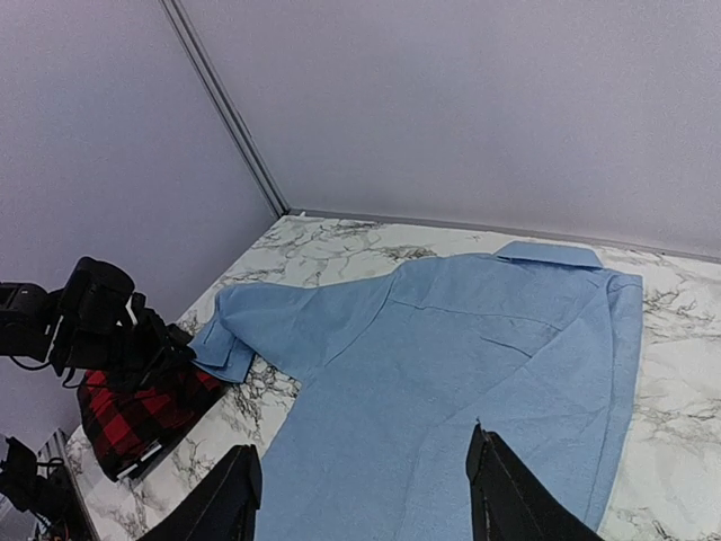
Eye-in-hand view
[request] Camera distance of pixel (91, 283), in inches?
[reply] 13.2
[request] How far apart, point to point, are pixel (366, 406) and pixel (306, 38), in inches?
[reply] 21.6
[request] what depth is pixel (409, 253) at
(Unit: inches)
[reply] 23.9
